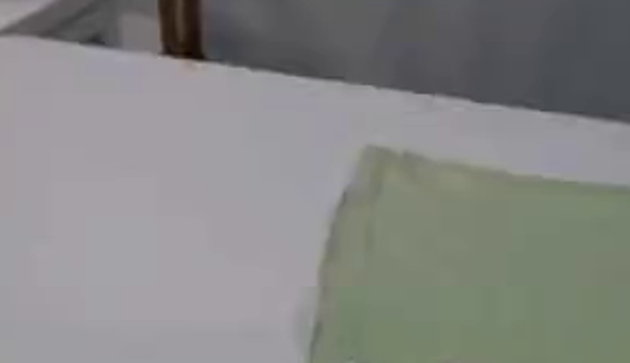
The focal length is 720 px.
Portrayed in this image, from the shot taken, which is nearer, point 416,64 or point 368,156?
point 368,156

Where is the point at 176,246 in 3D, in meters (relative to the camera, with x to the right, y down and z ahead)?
(-0.069, 0.033, 0.369)

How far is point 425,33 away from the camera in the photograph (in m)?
1.79

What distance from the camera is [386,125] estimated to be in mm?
495

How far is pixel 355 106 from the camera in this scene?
521 mm

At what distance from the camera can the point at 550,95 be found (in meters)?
1.78

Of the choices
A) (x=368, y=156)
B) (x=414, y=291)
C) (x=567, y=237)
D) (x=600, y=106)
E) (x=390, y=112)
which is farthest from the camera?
(x=600, y=106)

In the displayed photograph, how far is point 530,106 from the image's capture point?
5.924 feet

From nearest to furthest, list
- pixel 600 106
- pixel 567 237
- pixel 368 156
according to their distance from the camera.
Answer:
pixel 567 237 < pixel 368 156 < pixel 600 106

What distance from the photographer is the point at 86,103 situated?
1.668 feet

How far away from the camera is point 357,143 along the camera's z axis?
471 millimetres

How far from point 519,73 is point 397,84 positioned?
0.31 meters

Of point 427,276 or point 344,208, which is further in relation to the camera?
point 344,208

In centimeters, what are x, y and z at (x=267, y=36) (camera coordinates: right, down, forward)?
(-11.8, -37.6, 190.7)

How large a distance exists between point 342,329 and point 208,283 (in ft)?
0.23

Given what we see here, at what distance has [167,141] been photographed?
0.47 meters

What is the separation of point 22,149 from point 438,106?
28.0 cm

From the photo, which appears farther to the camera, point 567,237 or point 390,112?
point 390,112

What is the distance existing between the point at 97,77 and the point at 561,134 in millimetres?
337

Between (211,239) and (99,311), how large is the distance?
7.1 cm

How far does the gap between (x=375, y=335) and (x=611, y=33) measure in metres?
1.57

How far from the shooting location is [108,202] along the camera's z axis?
1.324ft

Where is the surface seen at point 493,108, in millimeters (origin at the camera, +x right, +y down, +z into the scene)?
(132, -54, 527)
